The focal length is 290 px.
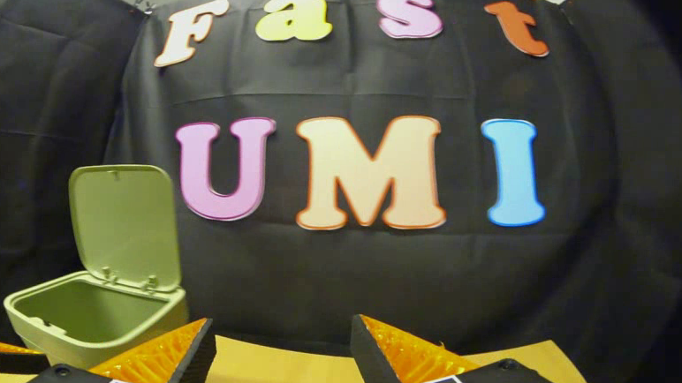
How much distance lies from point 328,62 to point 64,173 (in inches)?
35.28

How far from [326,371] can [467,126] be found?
740mm

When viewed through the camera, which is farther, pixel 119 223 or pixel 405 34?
pixel 405 34

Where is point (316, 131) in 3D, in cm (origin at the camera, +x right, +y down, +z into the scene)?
(-5.7, -17.8, 73.8)

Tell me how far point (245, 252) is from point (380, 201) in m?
0.38

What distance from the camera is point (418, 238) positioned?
2.207 feet

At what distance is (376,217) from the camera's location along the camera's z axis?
692 mm

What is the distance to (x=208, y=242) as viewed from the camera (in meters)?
0.73

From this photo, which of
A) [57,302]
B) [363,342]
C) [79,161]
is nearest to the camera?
[363,342]

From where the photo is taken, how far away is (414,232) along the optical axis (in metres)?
0.68

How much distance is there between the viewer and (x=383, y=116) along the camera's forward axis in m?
0.72

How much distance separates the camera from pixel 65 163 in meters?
0.59

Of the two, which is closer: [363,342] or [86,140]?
[363,342]

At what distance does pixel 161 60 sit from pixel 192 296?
3.077ft

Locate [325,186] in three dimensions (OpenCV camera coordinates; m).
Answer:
(-0.037, -0.015, 0.716)

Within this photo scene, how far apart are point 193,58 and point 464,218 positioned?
99.0 centimetres

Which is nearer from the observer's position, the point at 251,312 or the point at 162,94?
the point at 251,312

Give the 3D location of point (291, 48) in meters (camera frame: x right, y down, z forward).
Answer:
(-0.125, -0.503, 0.790)

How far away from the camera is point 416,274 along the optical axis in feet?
2.17

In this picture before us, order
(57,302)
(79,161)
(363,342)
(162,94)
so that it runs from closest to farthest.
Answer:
(363,342)
(57,302)
(79,161)
(162,94)

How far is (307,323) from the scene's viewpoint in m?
0.68

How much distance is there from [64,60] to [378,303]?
1.26 m

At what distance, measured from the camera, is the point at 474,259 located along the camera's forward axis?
647 mm
